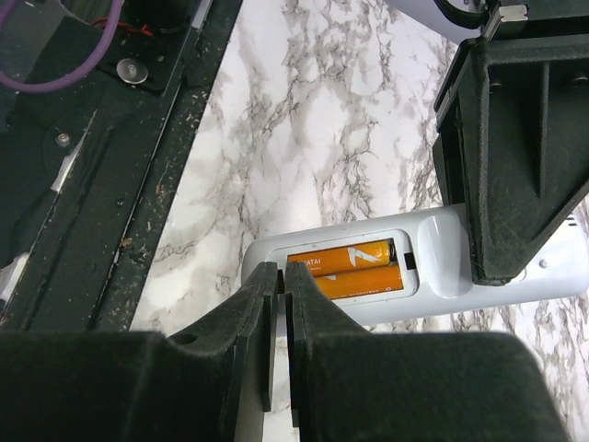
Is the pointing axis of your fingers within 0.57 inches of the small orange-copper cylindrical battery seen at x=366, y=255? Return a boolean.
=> False
